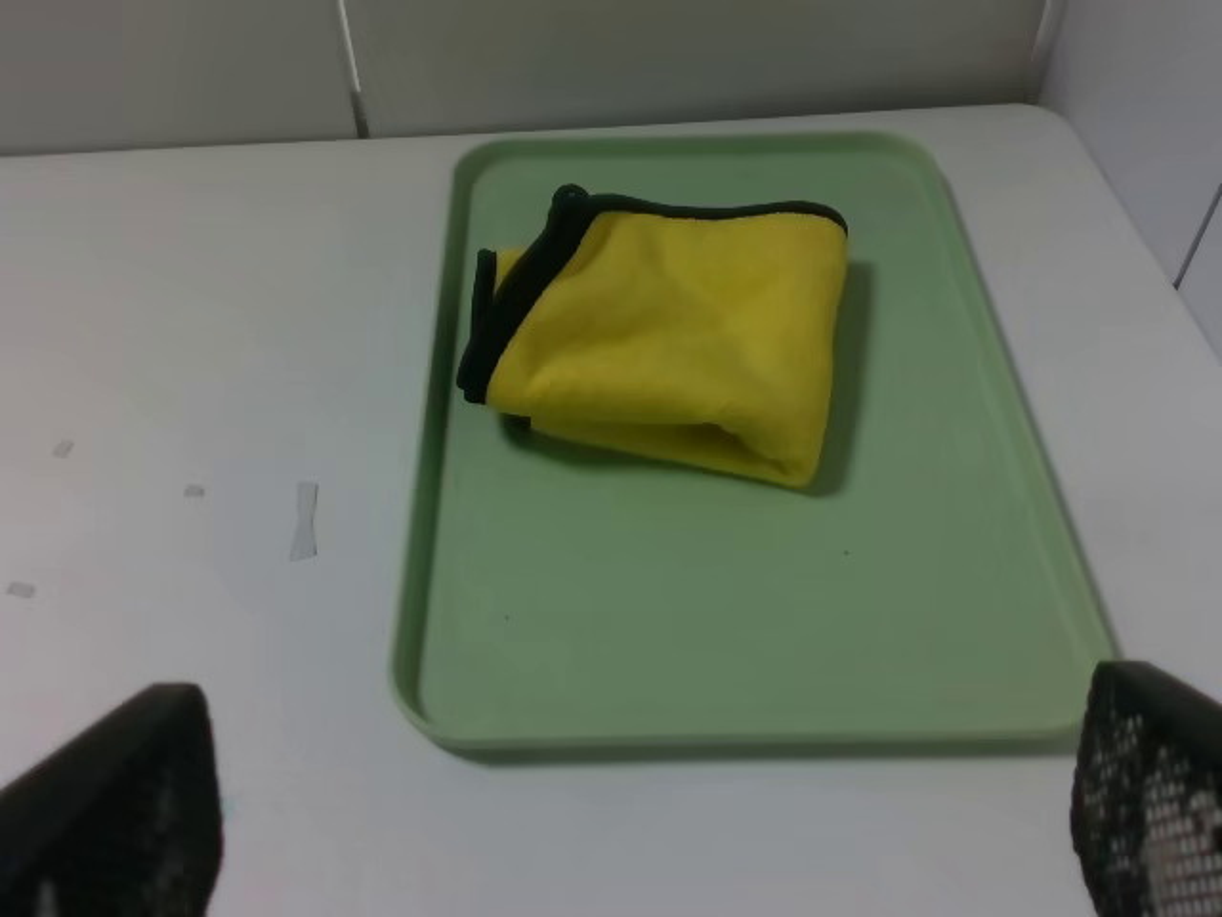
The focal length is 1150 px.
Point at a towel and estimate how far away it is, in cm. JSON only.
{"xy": [678, 354], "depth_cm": 49.3}
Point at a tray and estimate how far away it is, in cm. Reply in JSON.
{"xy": [745, 631], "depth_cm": 43.8}
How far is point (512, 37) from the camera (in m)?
0.627
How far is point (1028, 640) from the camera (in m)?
0.434
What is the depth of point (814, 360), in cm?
49.5
